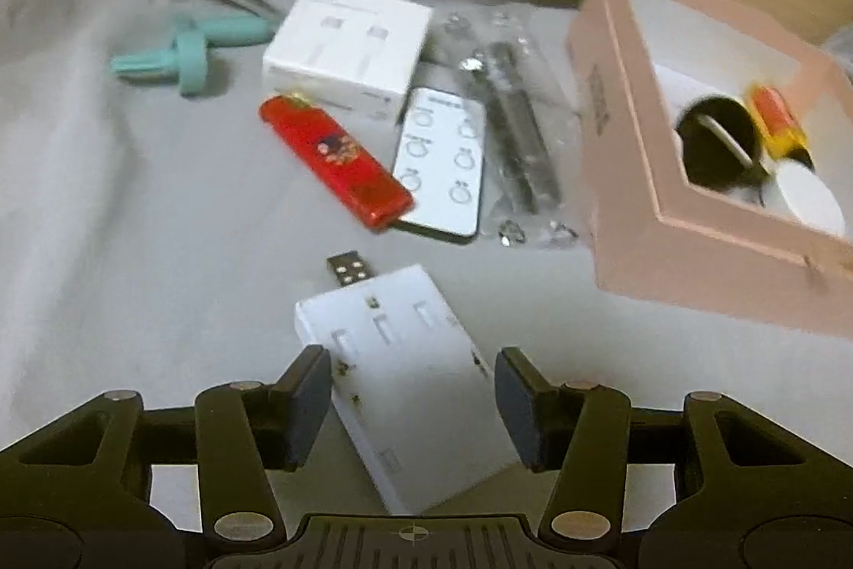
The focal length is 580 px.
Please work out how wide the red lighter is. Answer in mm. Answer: 23
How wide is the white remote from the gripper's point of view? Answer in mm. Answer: 40
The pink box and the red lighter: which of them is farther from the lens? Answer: red lighter
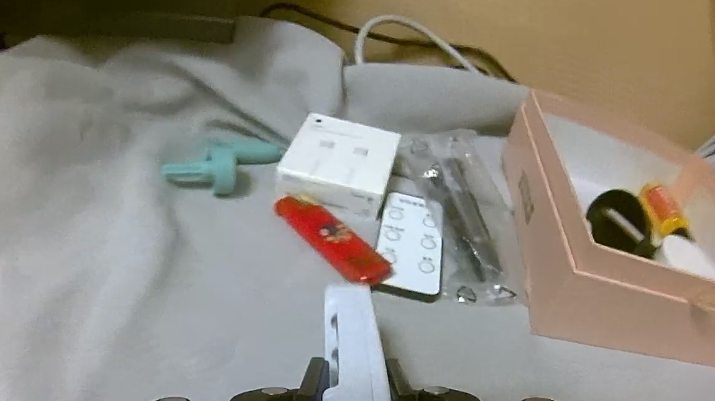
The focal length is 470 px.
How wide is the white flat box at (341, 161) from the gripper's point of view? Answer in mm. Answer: 67
